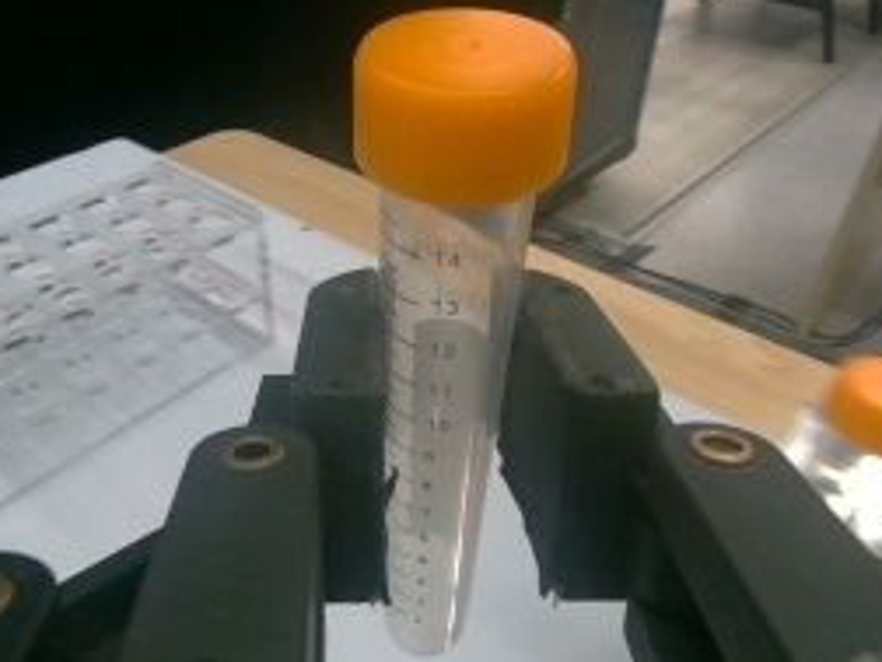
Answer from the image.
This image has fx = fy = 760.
Input: Judging by the image, how wide do you think the orange cap near (463, 71) is (inches)? Digits only.
Output: 0.7
Input: Tell me how far into the scene the orange cap near (463, 71) sits, measured from the camera. Give it in inches. Digits only.
Output: 2.4
